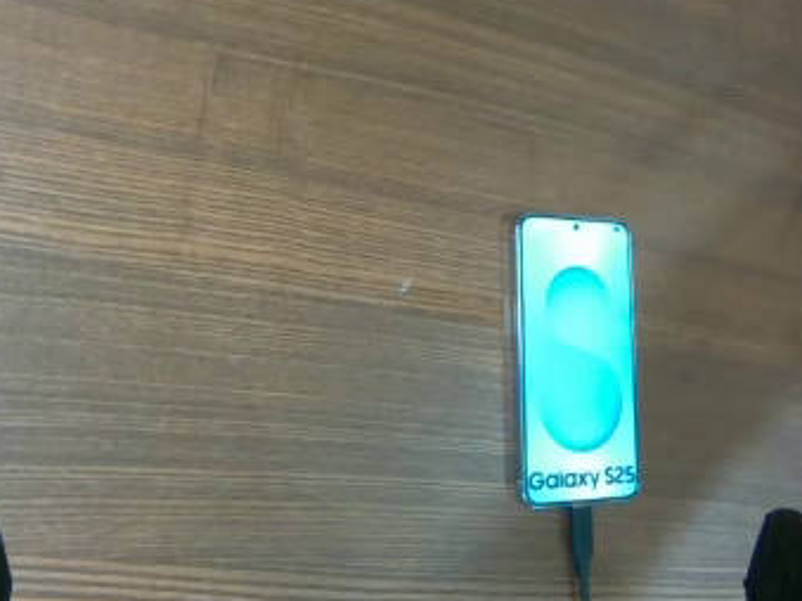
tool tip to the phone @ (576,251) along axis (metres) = 0.293
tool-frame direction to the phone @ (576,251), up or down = down
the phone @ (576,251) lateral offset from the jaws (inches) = right by 3.9
